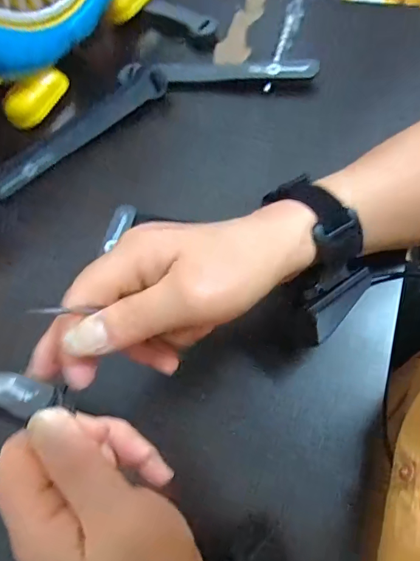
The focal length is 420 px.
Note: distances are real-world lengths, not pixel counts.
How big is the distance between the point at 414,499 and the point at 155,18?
493 mm

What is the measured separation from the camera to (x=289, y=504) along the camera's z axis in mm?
290

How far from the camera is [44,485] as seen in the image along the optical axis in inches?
7.19

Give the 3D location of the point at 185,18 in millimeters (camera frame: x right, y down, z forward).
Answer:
(-26, -276, 455)

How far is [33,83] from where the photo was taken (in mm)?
418

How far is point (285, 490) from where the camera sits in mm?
296

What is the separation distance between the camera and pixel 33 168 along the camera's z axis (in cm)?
40.3

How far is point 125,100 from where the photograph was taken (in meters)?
0.441

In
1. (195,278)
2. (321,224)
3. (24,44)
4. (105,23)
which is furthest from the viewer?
(105,23)

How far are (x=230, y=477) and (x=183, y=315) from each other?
0.162m

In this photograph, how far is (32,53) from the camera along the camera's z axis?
0.394 meters

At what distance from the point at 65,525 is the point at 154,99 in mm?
383

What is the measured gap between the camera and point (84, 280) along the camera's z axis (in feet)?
0.705

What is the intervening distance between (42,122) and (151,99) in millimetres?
116

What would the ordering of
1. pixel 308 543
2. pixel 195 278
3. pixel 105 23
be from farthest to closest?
pixel 105 23 → pixel 308 543 → pixel 195 278

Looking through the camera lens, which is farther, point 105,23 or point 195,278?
point 105,23

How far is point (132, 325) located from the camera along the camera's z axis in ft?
0.670

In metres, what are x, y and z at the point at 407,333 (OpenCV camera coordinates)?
(0.336, 0.091, 0.697)

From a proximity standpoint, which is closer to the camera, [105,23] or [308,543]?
[308,543]

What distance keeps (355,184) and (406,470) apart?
181 millimetres

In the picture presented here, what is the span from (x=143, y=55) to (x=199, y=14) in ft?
0.258

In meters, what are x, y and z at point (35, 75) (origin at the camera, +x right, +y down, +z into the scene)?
(-0.164, -0.193, 0.407)

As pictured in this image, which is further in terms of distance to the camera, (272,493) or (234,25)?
(234,25)
